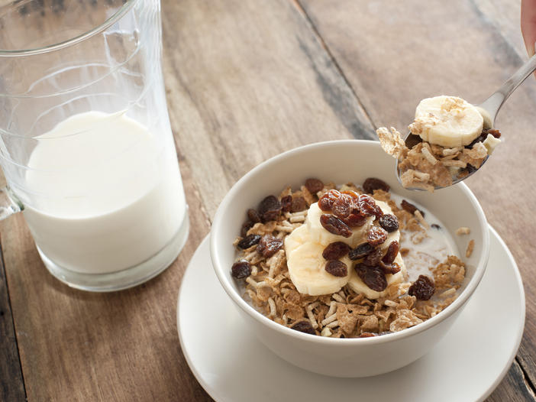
- From where the camera is, is the point at (60, 327) the more distant one compared to the point at (365, 128)?
- No.
- what is distance of the metal spoon to the camera
- 47.3 centimeters, roughly.
- Compared with the banana slice @ (447, 121), is the point at (198, 154) farther from the camera?
- Yes.
- Give the depth of the point at (431, 270) relative to the camera.
- 46.7 centimeters or so.
- how far between the metal spoon @ (486, 109) and the banana slice @ (447, 121)
- Approximately 2.9 centimeters.
- The point at (431, 270) to the point at (198, 154), how far?
- Close to 18.3 centimeters.
